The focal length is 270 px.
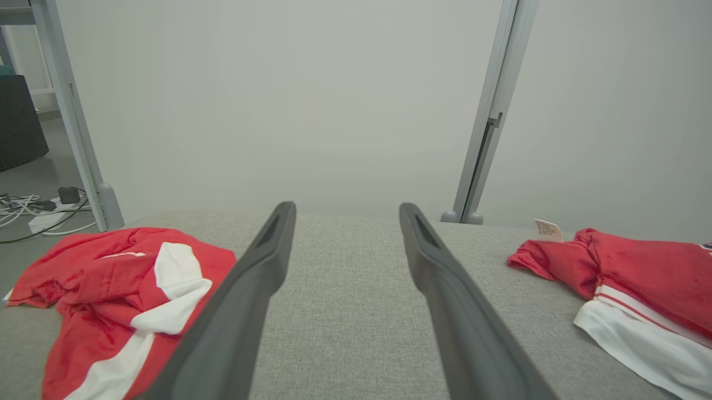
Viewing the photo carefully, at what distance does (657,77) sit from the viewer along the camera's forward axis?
56.2 centimetres

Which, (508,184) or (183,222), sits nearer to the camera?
(183,222)

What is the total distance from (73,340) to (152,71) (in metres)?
0.642

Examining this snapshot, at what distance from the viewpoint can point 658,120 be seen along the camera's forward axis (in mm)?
598

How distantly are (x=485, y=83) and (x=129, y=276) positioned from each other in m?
0.677

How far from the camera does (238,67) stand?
1.969ft

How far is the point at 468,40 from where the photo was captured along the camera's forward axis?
1.835 feet

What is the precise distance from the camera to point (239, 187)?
0.726 metres

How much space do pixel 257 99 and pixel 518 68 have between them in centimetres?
58.2

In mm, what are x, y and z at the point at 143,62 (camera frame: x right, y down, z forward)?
(-486, -303, 602)

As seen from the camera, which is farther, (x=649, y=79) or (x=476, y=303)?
(x=649, y=79)

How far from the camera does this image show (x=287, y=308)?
0.252 metres

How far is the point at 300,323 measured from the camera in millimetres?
238

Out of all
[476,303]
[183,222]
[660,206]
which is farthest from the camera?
[660,206]

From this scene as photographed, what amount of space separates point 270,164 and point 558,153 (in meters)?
0.708

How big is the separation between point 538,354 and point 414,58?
1.826 ft

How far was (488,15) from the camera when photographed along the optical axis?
0.539 metres

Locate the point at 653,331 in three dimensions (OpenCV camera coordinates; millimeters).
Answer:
(241, 111, 207)

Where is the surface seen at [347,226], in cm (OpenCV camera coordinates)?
(-1.2, 4.8, 40.4)

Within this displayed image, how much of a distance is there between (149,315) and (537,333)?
31.8cm

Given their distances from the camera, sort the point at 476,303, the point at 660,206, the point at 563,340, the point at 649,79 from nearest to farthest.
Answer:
the point at 476,303 < the point at 563,340 < the point at 649,79 < the point at 660,206

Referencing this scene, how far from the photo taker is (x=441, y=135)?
25.36 inches

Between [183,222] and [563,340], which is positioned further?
[183,222]
